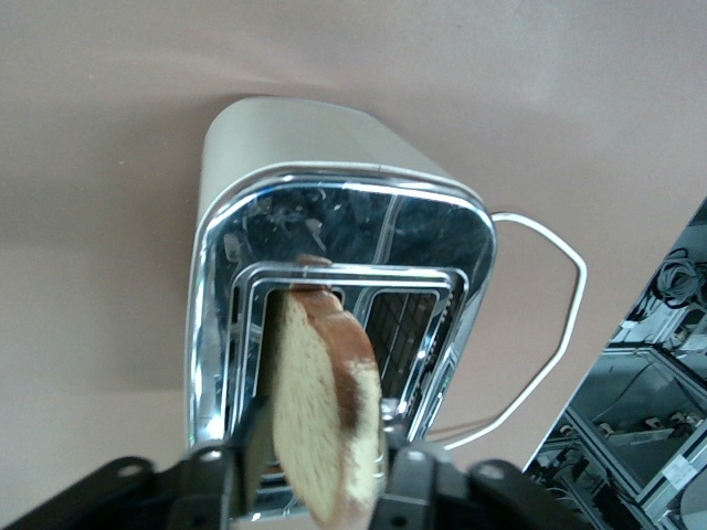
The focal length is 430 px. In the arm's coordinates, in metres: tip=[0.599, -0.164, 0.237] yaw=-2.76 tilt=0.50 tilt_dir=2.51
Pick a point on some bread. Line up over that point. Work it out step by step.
Bread: pixel (325, 392)
Spot straight below the gripper: (328, 422)
Error right in the image ≈ -0.001 m
Error up in the image ≈ 0.017 m
Image right, in the arm's axes = (cos(yaw), sin(yaw)) = (cos(-2.76), sin(-2.76)) = (-0.928, -0.372)
Image up, in the arm's axes = (-sin(yaw), cos(yaw)) = (0.372, -0.928)
Move = error right × image right + error up × image up = -0.001 × (-0.928, -0.372) + 0.017 × (0.372, -0.928) = (0.007, -0.015) m
Target = tip + move = (0.599, -0.164) + (0.007, -0.015) = (0.606, -0.179) m
Length of the move = √(0.007² + (-0.015)²) = 0.017 m
Already lined up (within 0.02 m)? 0.017 < 0.02, so yes
